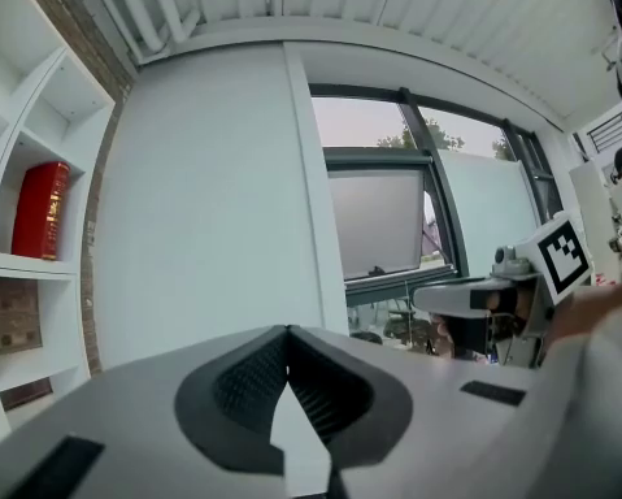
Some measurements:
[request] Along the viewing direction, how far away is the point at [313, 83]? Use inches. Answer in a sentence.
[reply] The point at [313, 83] is at a depth of 47.5 in.
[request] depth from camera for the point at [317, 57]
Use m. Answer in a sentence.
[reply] The distance from the camera to the point at [317, 57] is 1.001 m.
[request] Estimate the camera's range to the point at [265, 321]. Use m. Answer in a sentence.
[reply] From the lens, the point at [265, 321] is about 0.709 m away.
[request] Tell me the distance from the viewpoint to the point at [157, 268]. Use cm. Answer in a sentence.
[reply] The camera sees the point at [157, 268] at a depth of 65.4 cm.
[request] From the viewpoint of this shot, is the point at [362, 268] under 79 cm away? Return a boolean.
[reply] false
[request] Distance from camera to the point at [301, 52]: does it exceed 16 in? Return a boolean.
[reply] true
